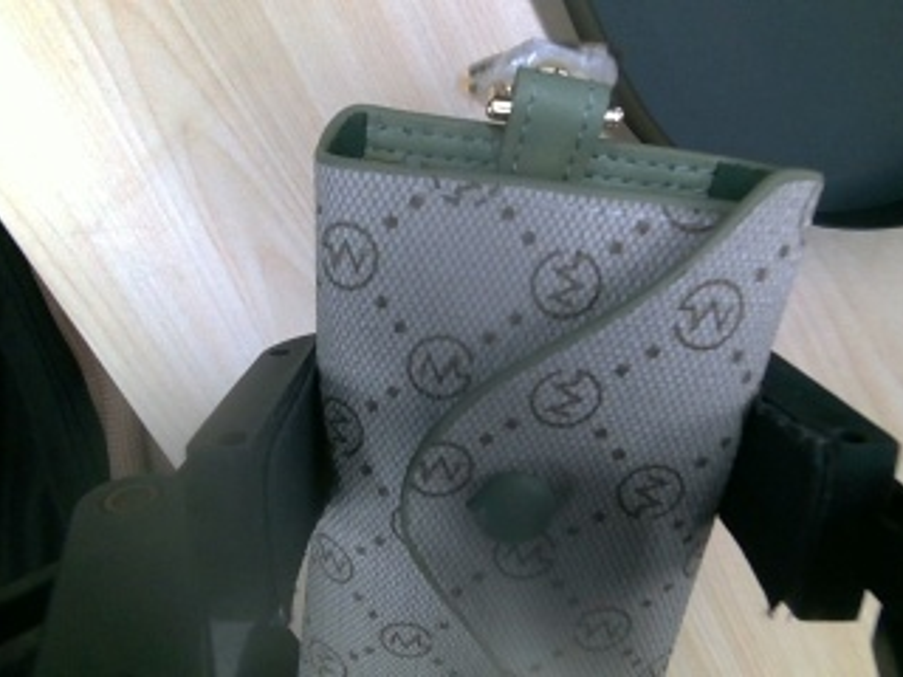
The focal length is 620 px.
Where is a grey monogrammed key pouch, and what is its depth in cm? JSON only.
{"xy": [557, 263], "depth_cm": 6.5}
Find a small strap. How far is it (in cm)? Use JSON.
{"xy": [560, 105], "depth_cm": 6.6}
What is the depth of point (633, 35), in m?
0.168
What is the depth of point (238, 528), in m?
0.064
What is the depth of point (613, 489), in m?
0.073
